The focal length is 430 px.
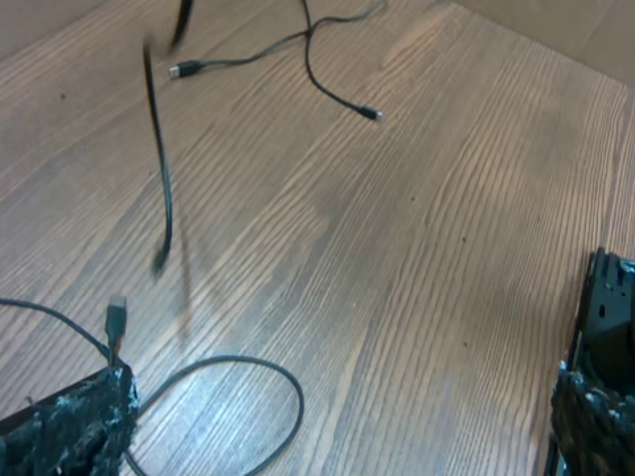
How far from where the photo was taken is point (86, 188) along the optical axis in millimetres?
475

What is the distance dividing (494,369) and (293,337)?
0.677 feet

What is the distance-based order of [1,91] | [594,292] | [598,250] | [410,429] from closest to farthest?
1. [410,429]
2. [594,292]
3. [598,250]
4. [1,91]

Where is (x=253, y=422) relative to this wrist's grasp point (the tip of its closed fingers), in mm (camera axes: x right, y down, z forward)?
(-61, 126, 280)

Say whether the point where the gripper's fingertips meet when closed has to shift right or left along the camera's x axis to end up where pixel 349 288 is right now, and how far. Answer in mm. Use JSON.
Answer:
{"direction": "right", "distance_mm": 28}

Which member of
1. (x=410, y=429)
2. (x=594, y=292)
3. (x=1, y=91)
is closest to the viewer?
(x=410, y=429)

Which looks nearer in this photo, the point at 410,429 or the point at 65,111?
the point at 410,429

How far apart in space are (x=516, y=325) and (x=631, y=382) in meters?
0.13

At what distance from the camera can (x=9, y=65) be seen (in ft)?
1.80

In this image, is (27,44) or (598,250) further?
(27,44)

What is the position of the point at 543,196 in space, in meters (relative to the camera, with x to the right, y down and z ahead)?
(0.302, -0.056, 0.550)

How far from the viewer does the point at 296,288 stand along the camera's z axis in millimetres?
443

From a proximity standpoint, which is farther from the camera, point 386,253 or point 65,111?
point 65,111

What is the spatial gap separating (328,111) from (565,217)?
1.126 feet

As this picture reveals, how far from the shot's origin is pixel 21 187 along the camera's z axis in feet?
1.53

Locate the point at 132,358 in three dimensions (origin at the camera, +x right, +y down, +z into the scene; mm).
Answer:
(-162, 107, 392)

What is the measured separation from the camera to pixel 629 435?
0.218 ft

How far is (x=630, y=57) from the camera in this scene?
684 mm

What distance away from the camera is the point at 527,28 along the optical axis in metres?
0.73

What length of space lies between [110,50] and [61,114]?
122 millimetres

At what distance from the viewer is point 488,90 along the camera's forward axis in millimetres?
647

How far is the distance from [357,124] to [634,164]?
42.6 centimetres

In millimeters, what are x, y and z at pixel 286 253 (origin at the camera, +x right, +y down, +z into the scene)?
(-32, 16, 462)

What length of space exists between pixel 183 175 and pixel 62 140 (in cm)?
13.9

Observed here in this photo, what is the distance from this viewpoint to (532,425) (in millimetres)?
398

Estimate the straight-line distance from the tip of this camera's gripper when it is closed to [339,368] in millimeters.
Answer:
325

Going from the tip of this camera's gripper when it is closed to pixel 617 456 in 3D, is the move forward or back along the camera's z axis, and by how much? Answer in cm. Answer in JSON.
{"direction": "back", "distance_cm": 2.4}
